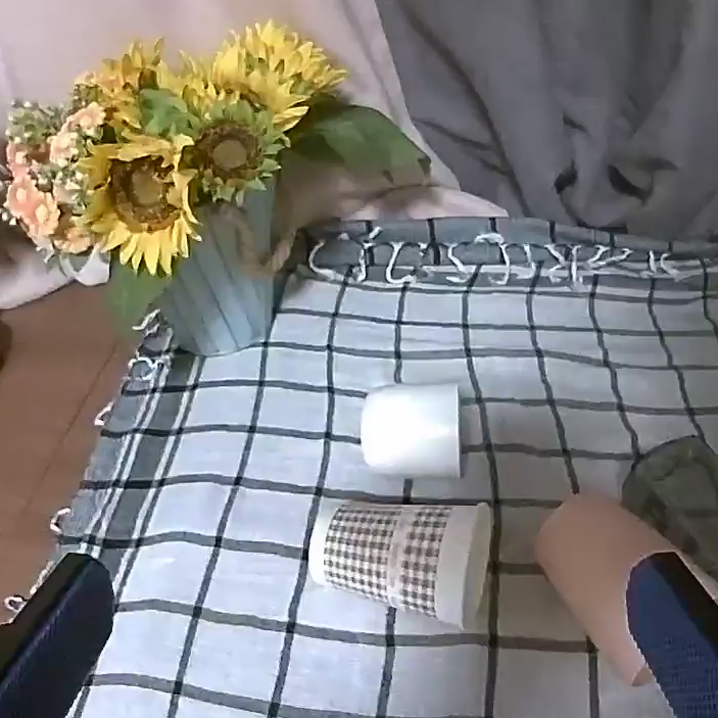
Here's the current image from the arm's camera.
Prompt: Can you tell me if the white cup at column 408, row 421 is narrow enough for a gripper that opens to 20 cm?
Response: yes

Prompt: Considering the location of the sunflower pot at column 221, row 292, what displacement along the camera's left/right, up/down and forward/back would the white cup at column 408, row 421 need to reach it? Use centimetres. Roughly is fine.
Response: 15 cm left, then 10 cm up, then 11 cm forward

Prompt: With the gingham paper cup at column 408, row 555 as reference, answer right or left: where is the sunflower pot at column 221, row 292 in the image?
Response: left

Prompt: Destination is the sunflower pot at column 221, row 292. Moving the gingham paper cup at column 408, row 555 there: closer to the camera or farther from the camera?
Response: farther

Prompt: Does the gingham paper cup at column 408, row 555 need to move down or up in the image so that it reaches the white cup at column 408, row 421?
Response: up

